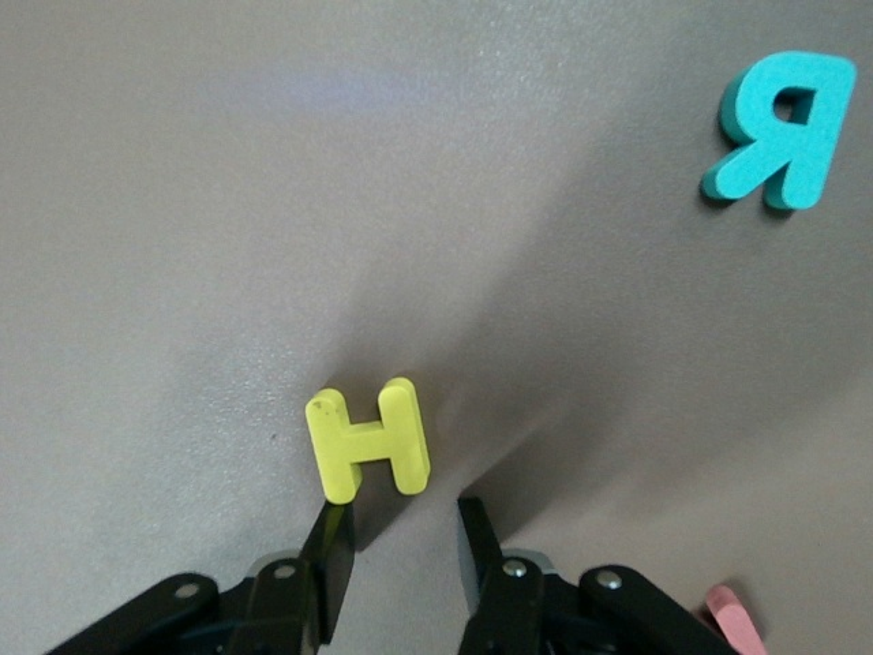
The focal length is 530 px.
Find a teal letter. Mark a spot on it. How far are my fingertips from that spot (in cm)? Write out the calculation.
Where the fingertips would meet: pixel (404, 521), depth: about 16.4 cm
Teal letter: pixel (786, 156), depth: about 12.4 cm
Ahead = object depth - fingertip depth = 12.4 - 16.4 = -4.0 cm
Right of the fingertips: about 9.3 cm
Down from the fingertips: about -10.1 cm
Total distance = sqrt(ahead^2 + right^2 + down^2) = sqrt((-4.0)^2 + 9.3^2 + (-10.1)^2) = 14.3 cm
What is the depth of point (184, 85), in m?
0.134
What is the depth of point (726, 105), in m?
0.127
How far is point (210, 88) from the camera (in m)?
0.134
